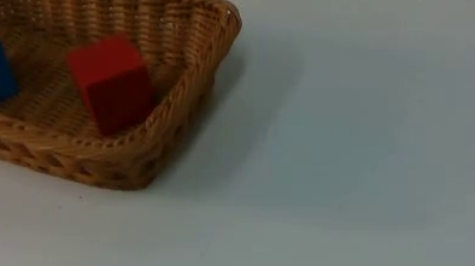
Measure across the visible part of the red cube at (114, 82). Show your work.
True size ≈ 5.1 cm
Opposite edges: (82, 97), (146, 69)
Size in the image = sqrt((146 - 82)^2 + (97 - 69)^2) = 70 px
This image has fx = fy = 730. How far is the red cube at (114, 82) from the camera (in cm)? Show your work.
Depth = focal length * true size / size in the image = 730 * 5.1 / 70 = 53.2 cm
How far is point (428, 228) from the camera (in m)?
0.508
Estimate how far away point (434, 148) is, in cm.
55.9
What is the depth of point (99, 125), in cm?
56.5
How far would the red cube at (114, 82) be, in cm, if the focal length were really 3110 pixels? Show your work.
Depth = focal length * true size / size in the image = 3110 * 5.1 / 70 = 226.6 cm
